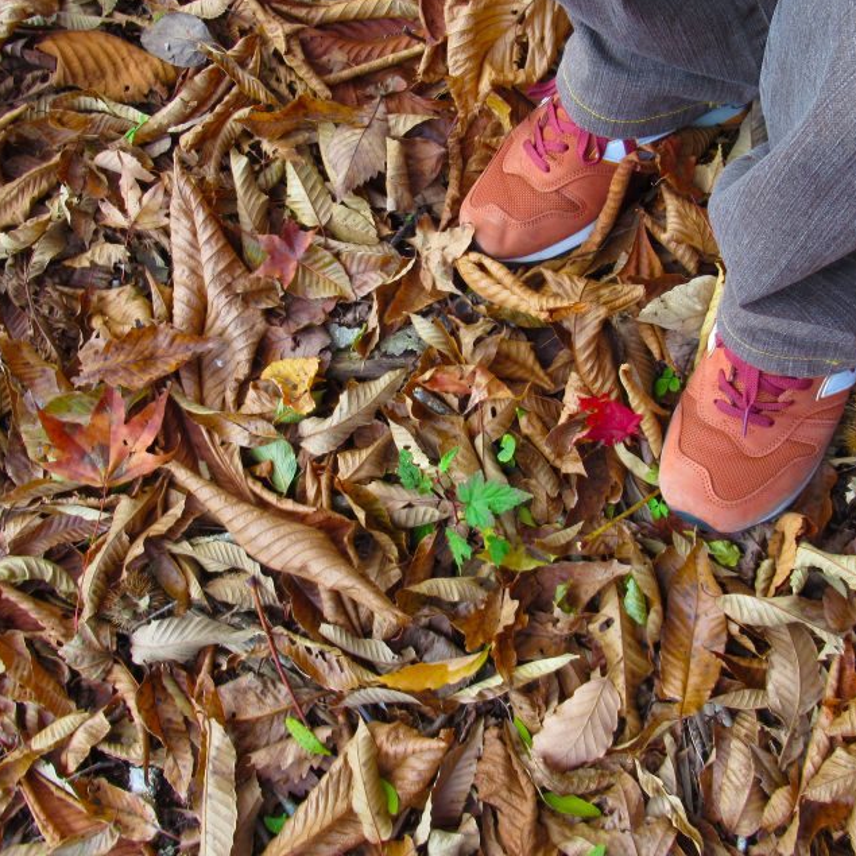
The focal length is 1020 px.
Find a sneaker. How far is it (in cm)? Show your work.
Position in the image: (549, 182)
Endpoints: (473, 233), (735, 107)
Apparent size = √((735 − 473)² + (233 − 107)²) = 291 px
Physical size ≈ 19.9 cm
Distance from the camera = focal length × physical size ÷ apparent size = 1020 × 19.9 ÷ 291 = 69.8 cm
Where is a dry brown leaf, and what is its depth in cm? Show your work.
Position in the image: (209, 301)
Endpoints: (179, 166), (231, 409)
Apparent size = √((231 − 179)² + (409 − 166)²) = 249 px
Physical size ≈ 17.5 cm
Distance from the camera = focal length × physical size ÷ apparent size = 1020 × 17.5 ÷ 249 = 71.7 cm
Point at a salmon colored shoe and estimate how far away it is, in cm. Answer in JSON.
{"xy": [747, 440], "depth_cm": 64.1}
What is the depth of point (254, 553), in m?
0.671
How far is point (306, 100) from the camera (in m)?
0.735
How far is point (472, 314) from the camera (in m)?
0.719
